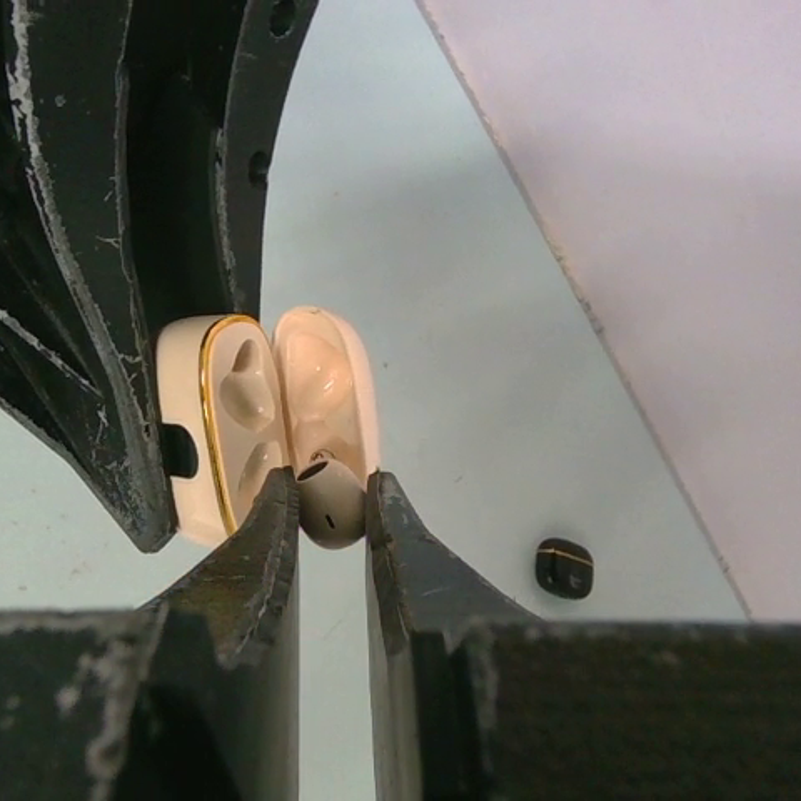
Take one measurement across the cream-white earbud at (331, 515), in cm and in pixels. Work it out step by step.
Actual size: about 1.8 cm
Edges: (331, 458), (331, 548)
Size in the image = 548 - 458 = 90 px
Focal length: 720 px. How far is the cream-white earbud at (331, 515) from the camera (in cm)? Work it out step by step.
Distance = focal length * actual size / size in the image = 720 * 1.8 / 90 = 14.4 cm
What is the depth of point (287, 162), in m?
0.56
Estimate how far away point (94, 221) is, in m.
0.14
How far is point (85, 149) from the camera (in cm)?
13.0
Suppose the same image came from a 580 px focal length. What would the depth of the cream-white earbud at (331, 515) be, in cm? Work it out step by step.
Distance = focal length * actual size / size in the image = 580 * 1.8 / 90 = 11.6 cm
